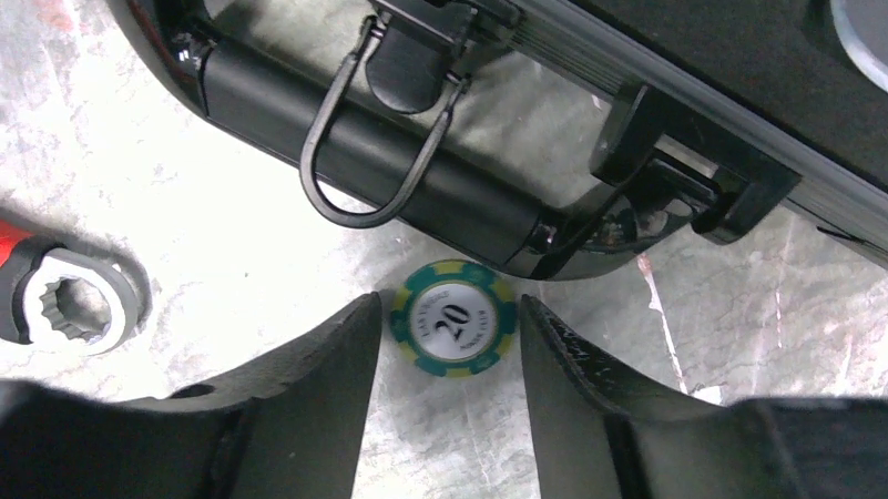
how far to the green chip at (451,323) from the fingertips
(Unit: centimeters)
0.6
